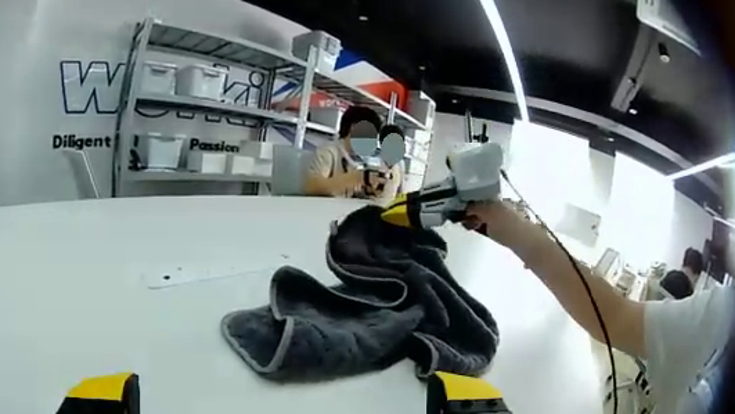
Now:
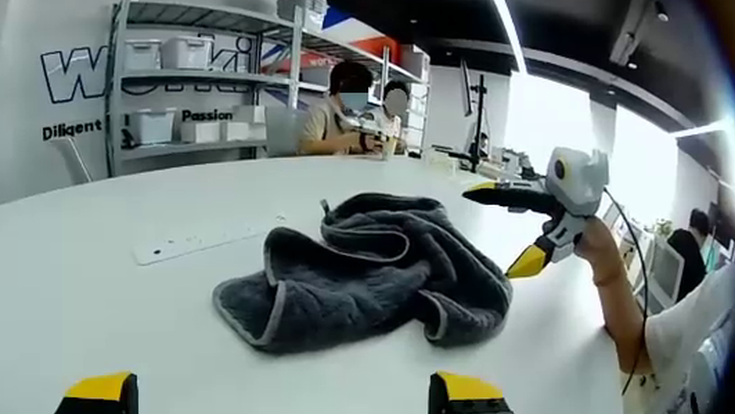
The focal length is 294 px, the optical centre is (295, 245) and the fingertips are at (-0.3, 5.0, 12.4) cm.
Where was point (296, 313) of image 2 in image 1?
[302, 345]
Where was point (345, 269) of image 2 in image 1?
[346, 309]
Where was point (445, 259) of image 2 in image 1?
[439, 306]
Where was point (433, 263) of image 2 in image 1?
[428, 309]
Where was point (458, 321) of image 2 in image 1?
[449, 362]
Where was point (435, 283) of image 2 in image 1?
[428, 326]
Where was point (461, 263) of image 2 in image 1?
[455, 311]
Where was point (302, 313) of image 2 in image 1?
[307, 346]
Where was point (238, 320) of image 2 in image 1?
[245, 349]
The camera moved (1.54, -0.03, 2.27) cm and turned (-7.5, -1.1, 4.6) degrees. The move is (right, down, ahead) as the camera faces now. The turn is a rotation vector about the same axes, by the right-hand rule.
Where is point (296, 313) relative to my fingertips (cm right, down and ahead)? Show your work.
Match in image 1: (302, 345)
Lens distortion: small
Corrected for the turn = (302, 345) rotated by (7.5, 1.1, -4.6) degrees = (314, 303)
Parallax in x = 314 − 296 = 18 px
Pixels from centre = 314 − 295 = 19 px
Depth = (focal length × move right − pixels from centre × move ahead) ÷ parallax = (294 × 1.54 − 19 × 2.27) ÷ 18 = (452.76 − 43.13) ÷ 18 = 409.63 ÷ 18 = 22.8 cm
Right of the camera = (x − centre x) × depth ÷ focal length = (296 − 295) × 22.8 ÷ 294 = 0.1 cm
Down from the camera = (y − centre y) × depth ÷ focal length = (313 − 245) × 22.8 ÷ 294 = 5.3 cm
Offset = (right, down, depth) − fingertips = (0.1, 5.3, 22.8) − (-0.3, 5.0, 12.4) = (0.4, 0.3, 10.4) cm
Between the fingers? no
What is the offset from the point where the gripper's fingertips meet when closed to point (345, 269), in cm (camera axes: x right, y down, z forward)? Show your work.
Match in image 1: (346, 309)
Lens distortion: small
Corrected for the turn = (346, 309) rotated by (7.5, 1.1, -4.6) degrees = (354, 265)
Parallax in x = 354 − 345 = 9 px, too small to triangulate
Estimated depth ≈ 32.3 cm
Right of the camera = (x − centre x) × depth ÷ focal length = (345 − 295) × 32.3 ÷ 294 = 5.5 cm
Down from the camera = (y − centre y) × depth ÷ focal length = (269 − 245) × 32.3 ÷ 294 = 2.6 cm
Offset = (right, down, depth) − fingertips = (5.5, 2.6, 32.3) − (-0.3, 5.0, 12.4) = (5.8, -2.4, 19.9) cm
Between the fingers? no
